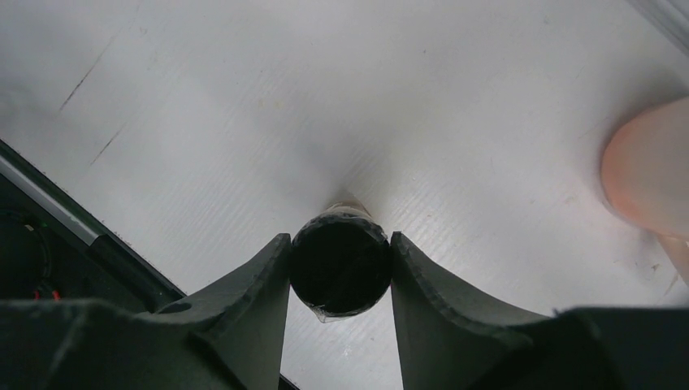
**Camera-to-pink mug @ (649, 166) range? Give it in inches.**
~7.6 in.

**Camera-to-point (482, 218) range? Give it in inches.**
~9.5 in.

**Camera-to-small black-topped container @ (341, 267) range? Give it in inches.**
~5.2 in.

